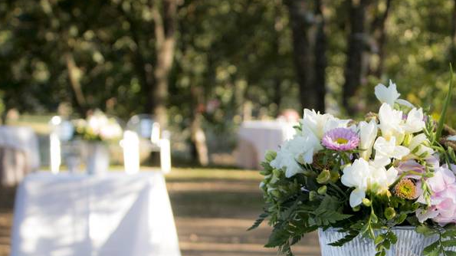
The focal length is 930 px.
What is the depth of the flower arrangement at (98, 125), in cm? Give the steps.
Edge pixels: (73, 130), (123, 130)
Actual span ≈ 35.4 cm
Span in the image = 123 − 73 = 50 px
Depth = focal length × actual span ÷ span in the image = 930 × 35.4 ÷ 50 = 658.4 cm
